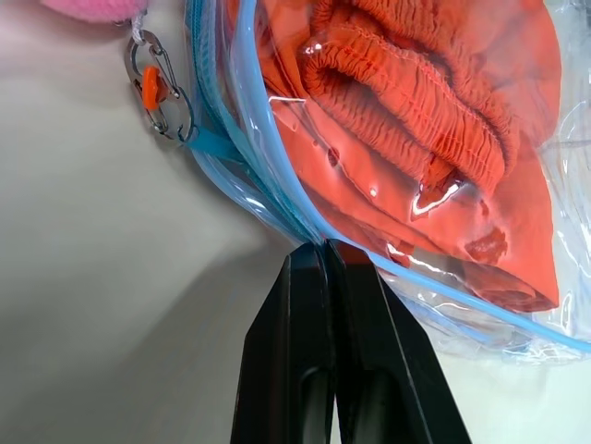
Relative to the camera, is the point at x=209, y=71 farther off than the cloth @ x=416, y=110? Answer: No.
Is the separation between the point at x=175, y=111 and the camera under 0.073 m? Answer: No.
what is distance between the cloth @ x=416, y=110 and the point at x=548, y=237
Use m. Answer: It's about 0.084 m.
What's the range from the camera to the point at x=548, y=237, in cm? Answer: Its depth is about 14.4 cm.
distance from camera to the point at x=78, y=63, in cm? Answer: I'd say 10.0 cm.
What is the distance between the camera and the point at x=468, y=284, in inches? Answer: The point at x=468, y=284 sits about 5.4 in away.
